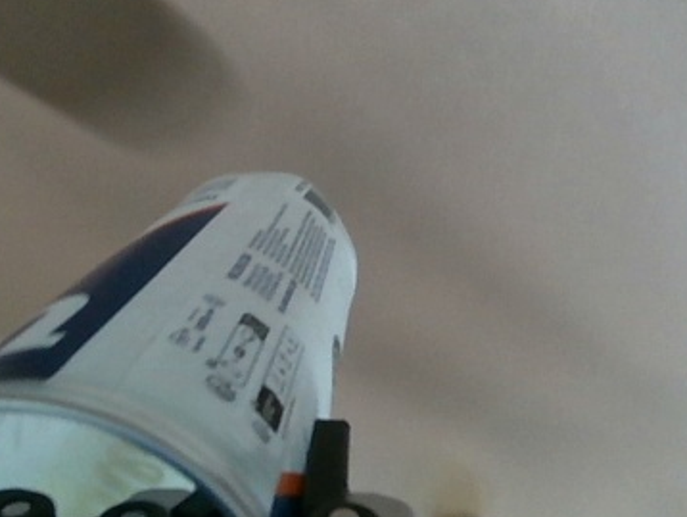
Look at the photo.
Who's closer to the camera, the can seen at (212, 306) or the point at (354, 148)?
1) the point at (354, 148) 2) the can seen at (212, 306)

2) the can seen at (212, 306)

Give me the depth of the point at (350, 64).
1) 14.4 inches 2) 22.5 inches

1) 14.4 inches

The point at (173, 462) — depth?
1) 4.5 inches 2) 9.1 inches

1) 4.5 inches

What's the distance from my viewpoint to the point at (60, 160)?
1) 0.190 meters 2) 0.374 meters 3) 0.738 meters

2) 0.374 meters

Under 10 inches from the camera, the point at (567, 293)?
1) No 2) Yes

1) No

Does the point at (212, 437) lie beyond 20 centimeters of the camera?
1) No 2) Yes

1) No

